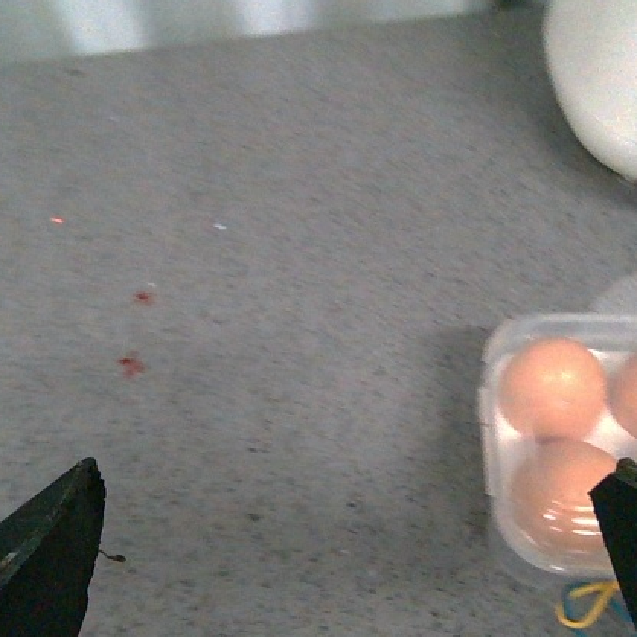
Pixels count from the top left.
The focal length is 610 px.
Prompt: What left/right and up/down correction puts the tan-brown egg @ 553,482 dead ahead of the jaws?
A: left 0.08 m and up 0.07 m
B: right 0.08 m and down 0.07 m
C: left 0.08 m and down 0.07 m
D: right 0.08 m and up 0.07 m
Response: B

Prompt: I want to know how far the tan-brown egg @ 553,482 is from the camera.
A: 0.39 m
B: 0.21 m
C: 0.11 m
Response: B

